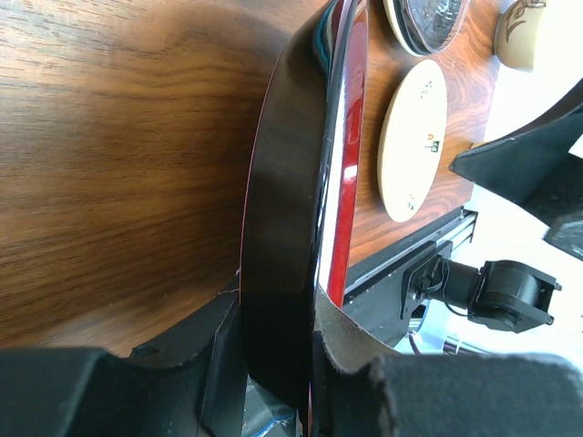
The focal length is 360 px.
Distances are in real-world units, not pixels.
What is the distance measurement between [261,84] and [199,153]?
53mm

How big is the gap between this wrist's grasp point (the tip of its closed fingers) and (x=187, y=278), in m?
0.057

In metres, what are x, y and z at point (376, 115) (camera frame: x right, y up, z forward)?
(0.066, 0.089, 0.296)

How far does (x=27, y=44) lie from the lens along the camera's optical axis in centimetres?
10.8

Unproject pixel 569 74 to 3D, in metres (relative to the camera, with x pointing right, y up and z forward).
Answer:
(0.468, 0.253, 0.604)

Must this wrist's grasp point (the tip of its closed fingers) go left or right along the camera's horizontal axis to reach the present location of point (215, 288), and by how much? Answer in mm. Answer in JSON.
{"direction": "left", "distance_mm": 37}

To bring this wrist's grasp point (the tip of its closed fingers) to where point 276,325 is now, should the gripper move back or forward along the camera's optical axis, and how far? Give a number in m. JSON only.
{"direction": "back", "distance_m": 0.050}

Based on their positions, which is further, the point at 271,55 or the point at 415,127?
the point at 415,127

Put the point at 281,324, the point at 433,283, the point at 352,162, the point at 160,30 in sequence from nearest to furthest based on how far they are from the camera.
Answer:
1. the point at 281,324
2. the point at 160,30
3. the point at 352,162
4. the point at 433,283

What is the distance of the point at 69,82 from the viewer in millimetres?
119

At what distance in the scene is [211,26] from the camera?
0.156 meters

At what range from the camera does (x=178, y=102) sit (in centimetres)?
15.2

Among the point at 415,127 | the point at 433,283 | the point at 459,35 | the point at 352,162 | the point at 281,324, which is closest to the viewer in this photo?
the point at 281,324

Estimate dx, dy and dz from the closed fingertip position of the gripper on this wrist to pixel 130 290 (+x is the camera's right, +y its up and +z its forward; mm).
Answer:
(-65, -6, 7)

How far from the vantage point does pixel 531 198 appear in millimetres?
269

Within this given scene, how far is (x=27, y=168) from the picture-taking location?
115 millimetres

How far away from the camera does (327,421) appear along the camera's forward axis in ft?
0.201

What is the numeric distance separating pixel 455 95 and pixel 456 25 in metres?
0.155

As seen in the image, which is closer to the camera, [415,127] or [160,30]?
[160,30]

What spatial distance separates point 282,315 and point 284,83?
0.216 ft

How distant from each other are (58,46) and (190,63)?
51 mm

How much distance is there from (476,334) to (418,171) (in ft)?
1.827

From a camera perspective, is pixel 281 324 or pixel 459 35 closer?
pixel 281 324

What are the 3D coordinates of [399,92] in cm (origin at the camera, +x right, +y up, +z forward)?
(8.3, 10.5, 28.7)

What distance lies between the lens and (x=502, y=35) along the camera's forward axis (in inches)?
20.76

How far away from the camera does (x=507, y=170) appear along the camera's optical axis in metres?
0.255
